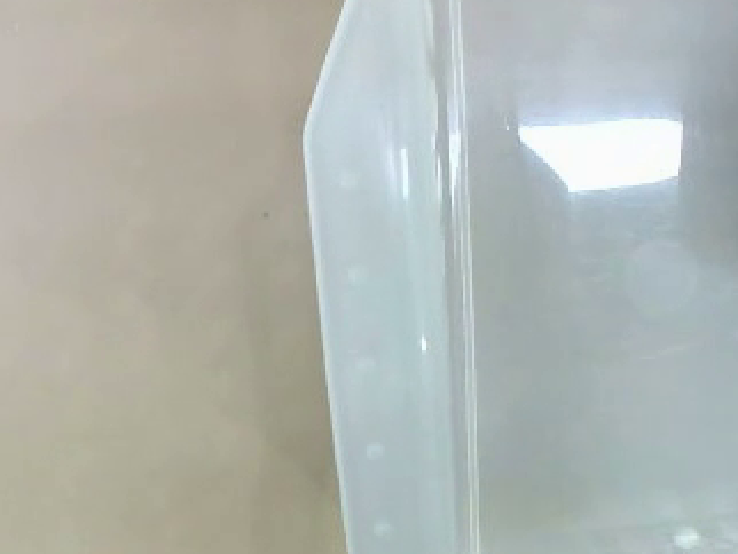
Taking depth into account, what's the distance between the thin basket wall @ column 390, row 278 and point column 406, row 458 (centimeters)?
2.1 cm
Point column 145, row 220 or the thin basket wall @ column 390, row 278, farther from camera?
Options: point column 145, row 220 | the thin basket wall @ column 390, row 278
point column 145, row 220
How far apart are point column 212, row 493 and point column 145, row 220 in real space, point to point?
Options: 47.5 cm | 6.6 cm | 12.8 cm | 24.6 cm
6.6 cm
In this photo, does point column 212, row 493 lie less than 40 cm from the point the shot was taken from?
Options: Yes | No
Yes
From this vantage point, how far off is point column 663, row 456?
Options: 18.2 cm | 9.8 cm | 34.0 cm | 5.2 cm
18.2 cm
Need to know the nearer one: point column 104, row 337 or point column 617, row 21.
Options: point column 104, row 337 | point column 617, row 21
point column 617, row 21
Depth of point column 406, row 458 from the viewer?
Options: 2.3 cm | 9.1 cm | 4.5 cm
9.1 cm
